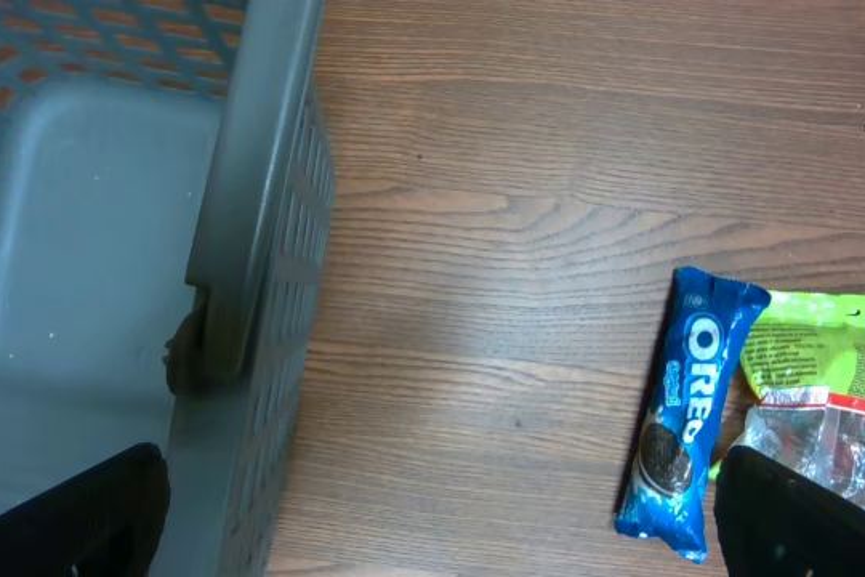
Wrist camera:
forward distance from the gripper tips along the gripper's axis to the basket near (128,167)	0.31 m.
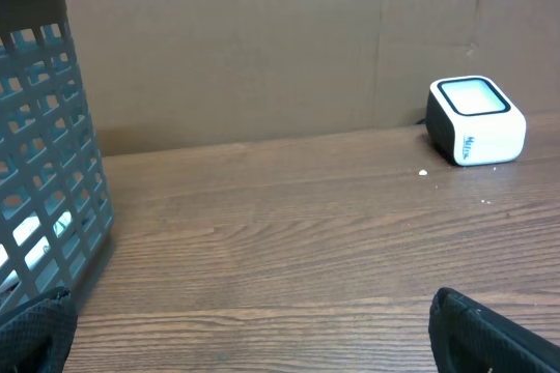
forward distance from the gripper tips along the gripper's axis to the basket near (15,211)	0.13 m.
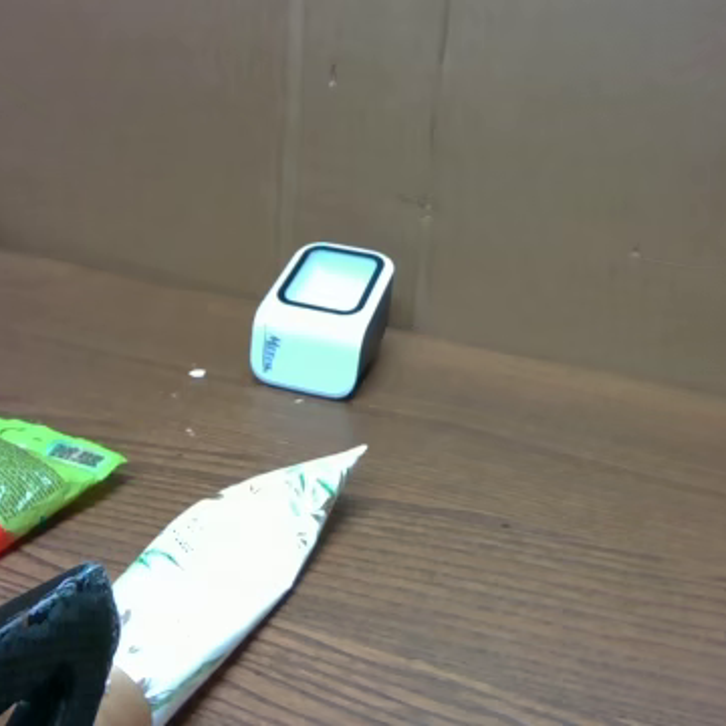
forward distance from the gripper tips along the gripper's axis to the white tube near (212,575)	0.15 m.
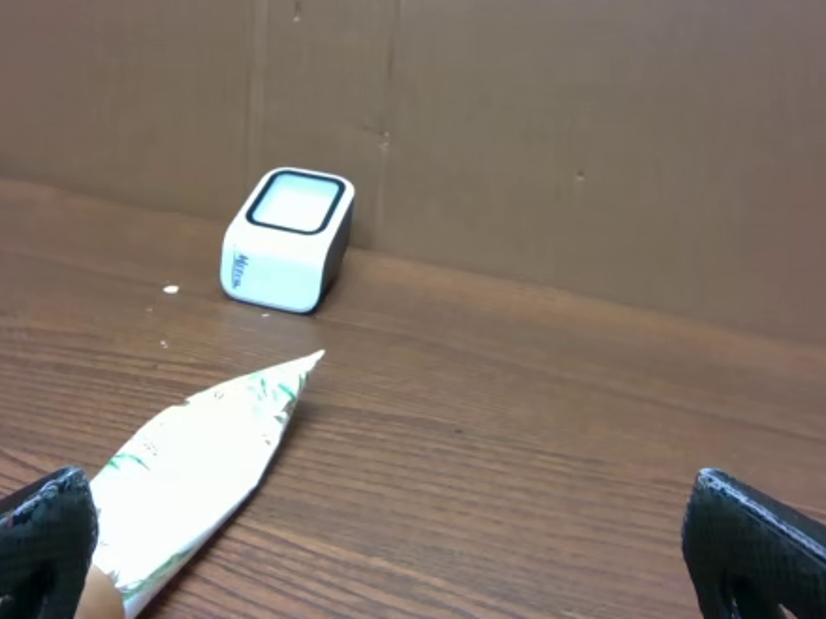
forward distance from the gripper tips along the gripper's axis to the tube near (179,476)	0.15 m.
